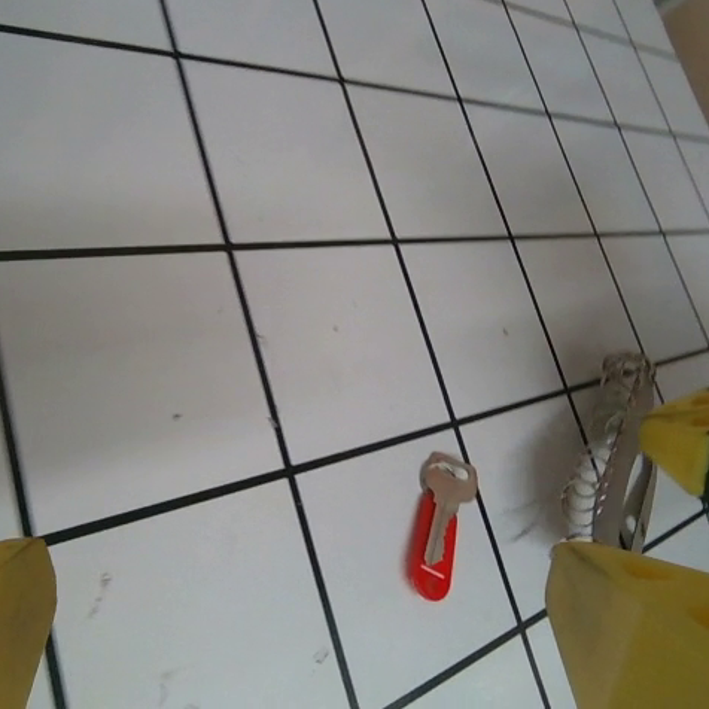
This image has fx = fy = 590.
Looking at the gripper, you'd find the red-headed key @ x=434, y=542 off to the right in this shot.
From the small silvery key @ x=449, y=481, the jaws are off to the left as seen in the photo.
